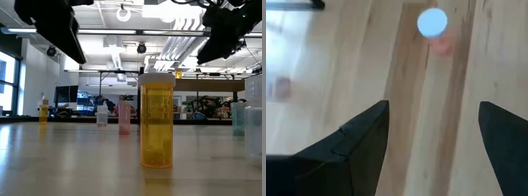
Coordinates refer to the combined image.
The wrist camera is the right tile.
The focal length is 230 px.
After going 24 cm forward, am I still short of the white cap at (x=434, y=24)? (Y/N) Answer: N
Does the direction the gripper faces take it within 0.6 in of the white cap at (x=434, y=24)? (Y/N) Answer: N
